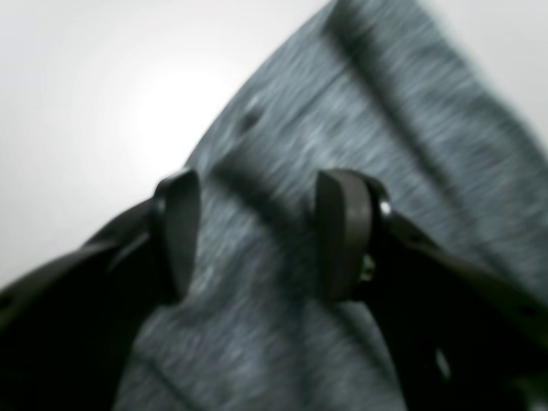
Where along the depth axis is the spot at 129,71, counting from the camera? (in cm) 12.1 centimetres
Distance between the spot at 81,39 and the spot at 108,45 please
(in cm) 1.0 centimetres
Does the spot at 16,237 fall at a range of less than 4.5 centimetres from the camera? nope
